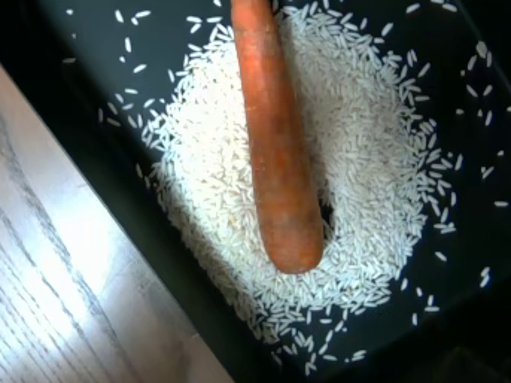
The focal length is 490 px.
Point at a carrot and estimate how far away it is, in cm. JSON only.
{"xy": [286, 198], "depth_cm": 21.1}
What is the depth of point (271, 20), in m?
0.207
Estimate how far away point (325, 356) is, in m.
0.252
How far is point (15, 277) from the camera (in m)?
0.260
